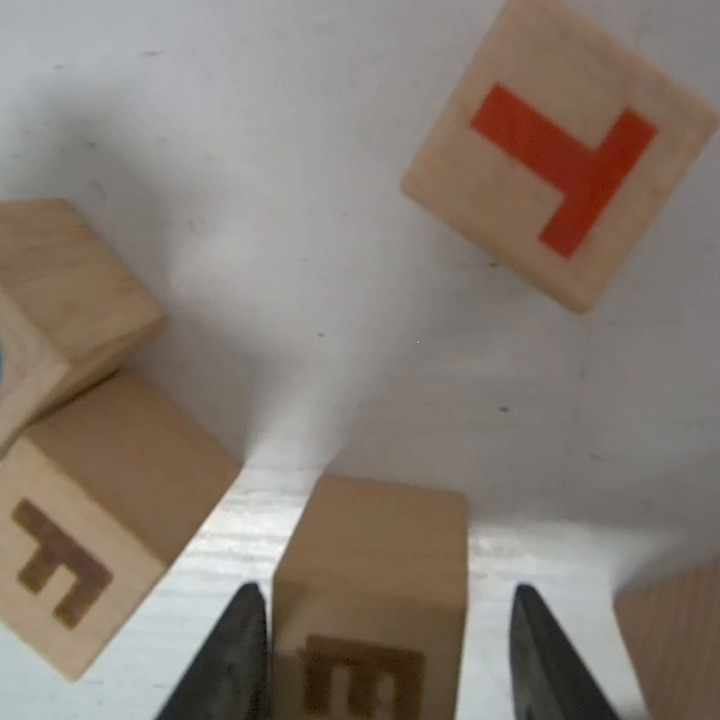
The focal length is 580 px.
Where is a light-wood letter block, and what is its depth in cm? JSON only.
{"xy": [112, 480], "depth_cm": 9.3}
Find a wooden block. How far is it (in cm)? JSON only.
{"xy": [559, 151], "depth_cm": 7.3}
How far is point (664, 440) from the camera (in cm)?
10.7
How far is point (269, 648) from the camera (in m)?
0.086
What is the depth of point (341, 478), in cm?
11.5
